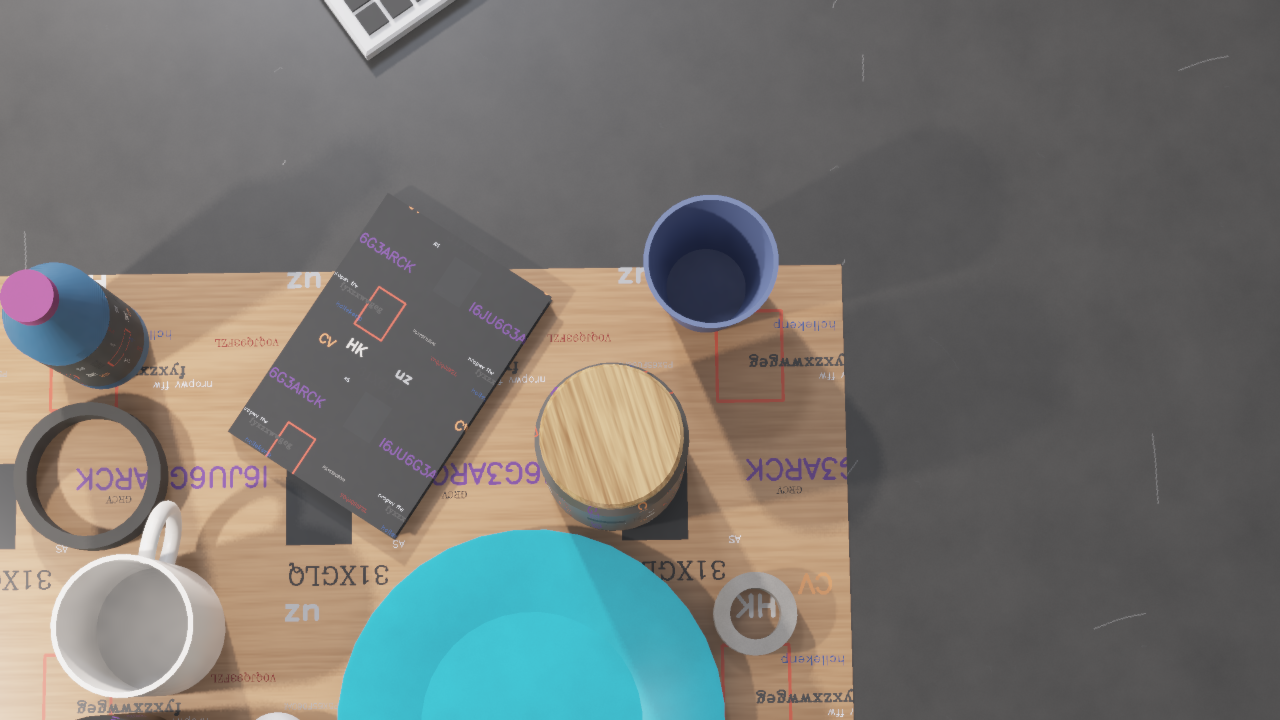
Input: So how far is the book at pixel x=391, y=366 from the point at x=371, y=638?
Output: About 0.6 feet
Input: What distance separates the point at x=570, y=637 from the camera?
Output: About 4.7 feet
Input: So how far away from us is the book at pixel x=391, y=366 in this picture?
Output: About 4.7 feet
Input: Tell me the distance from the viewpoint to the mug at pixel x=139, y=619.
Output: About 4.7 feet
